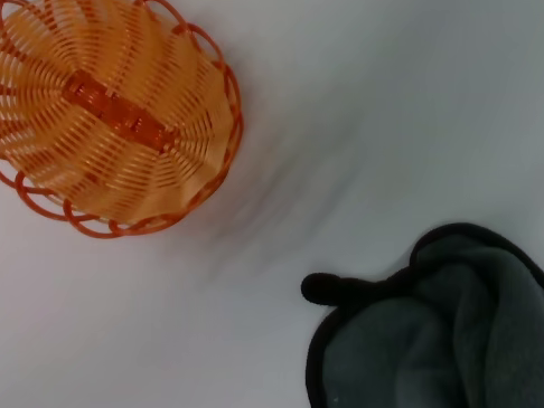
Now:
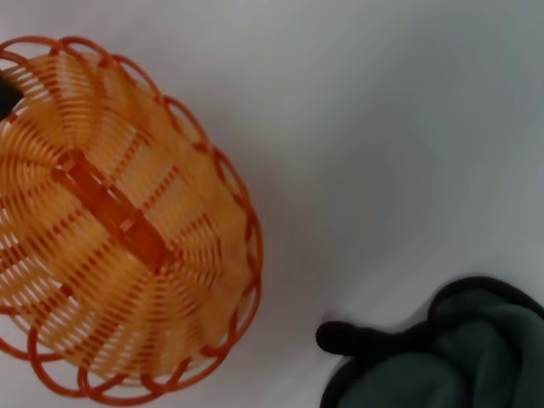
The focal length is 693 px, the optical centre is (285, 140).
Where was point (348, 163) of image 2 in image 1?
[326, 119]
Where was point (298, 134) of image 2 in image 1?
[276, 93]
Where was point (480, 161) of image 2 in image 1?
[456, 110]
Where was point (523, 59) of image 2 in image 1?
[495, 8]
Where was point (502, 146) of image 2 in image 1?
[477, 95]
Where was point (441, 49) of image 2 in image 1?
[414, 1]
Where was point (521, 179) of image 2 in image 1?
[496, 126]
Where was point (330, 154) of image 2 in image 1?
[308, 111]
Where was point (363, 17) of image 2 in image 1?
out of view
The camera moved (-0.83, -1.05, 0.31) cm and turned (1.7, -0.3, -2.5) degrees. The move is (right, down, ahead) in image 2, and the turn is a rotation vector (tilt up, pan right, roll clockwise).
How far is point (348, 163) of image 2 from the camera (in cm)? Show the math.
In image 1: (326, 119)
Lens distortion: small
Without the rotation = (326, 119) rotated by (-1.7, 0.3, 2.5) degrees = (330, 141)
Parallax in y = 141 − 163 = -22 px
Pixels from centre = 141 − 140 = 1 px
Depth = (focal length × move down − pixels from centre × move ahead) ÷ parallax = (693 × (-1.05) − 1 × 0.31) ÷ (-22) = (-727.65 − 0.31) ÷ (-22) = -727.96 ÷ (-22) = 33.1 cm
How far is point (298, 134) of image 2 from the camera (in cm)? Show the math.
In image 1: (276, 93)
Lens distortion: small
Without the rotation = (276, 93) rotated by (-1.7, 0.3, 2.5) degrees = (281, 113)
Parallax in y = 113 − 134 = -21 px
Pixels from centre = 113 − 140 = -27 px
Depth = (focal length × move down − pixels from centre × move ahead) ÷ parallax = (693 × (-1.05) − (-27) × 0.31) ÷ (-21) = (-727.65 − (-8.37)) ÷ (-21) = -719.28 ÷ (-21) = 34.3 cm
